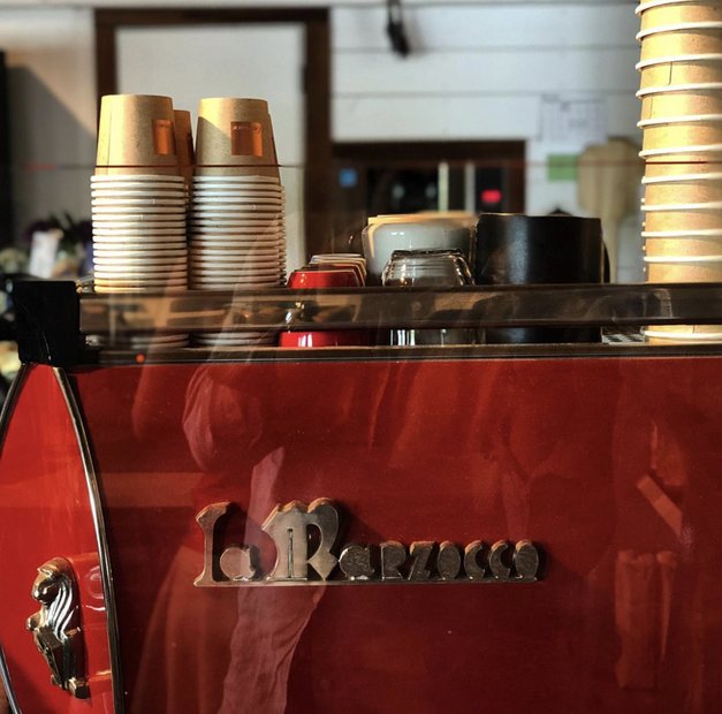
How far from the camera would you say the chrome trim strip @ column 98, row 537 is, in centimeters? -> 128.0 cm.
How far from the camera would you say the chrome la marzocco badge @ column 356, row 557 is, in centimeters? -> 127.8 cm.
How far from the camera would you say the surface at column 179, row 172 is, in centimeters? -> 131.1 cm.
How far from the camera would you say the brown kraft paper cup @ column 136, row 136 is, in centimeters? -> 129.9 cm.
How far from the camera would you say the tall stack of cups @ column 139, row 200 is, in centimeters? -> 129.3 cm.
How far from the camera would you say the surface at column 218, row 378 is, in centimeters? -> 127.8 cm.
